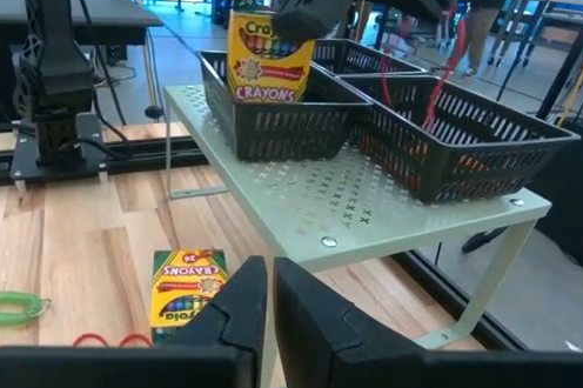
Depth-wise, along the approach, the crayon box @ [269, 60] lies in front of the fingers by 261 mm.
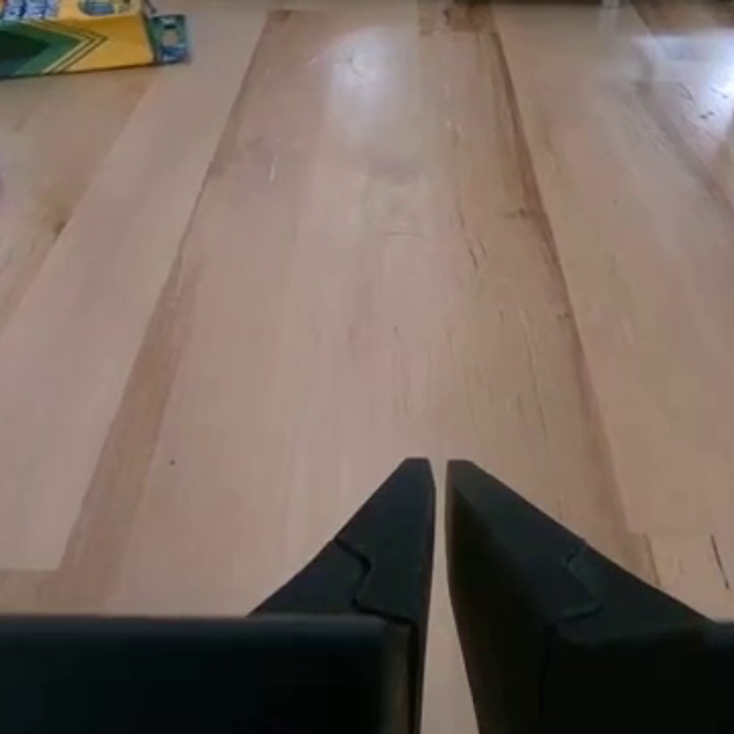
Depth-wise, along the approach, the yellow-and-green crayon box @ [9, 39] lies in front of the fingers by 264 mm.
